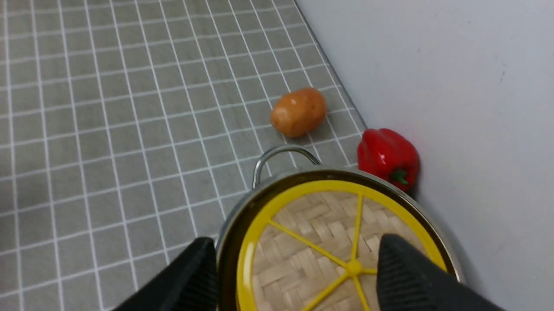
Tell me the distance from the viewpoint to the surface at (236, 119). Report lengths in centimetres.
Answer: 59.0 centimetres
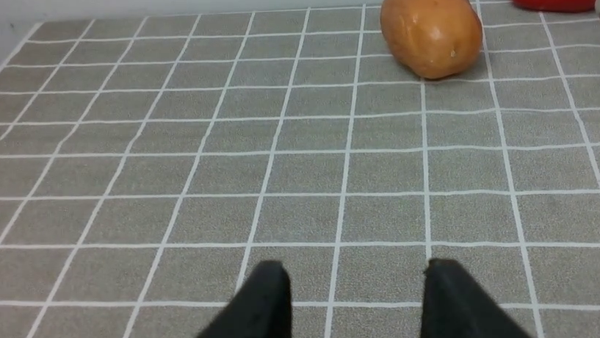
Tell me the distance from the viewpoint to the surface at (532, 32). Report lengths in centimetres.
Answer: 48.2 centimetres
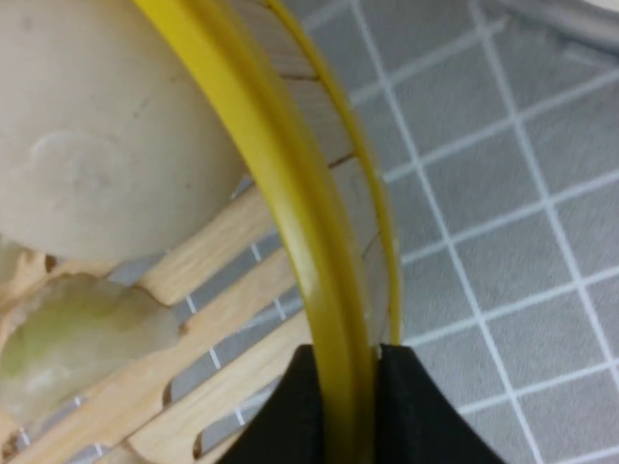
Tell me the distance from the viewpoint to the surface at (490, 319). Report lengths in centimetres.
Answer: 29.8 centimetres
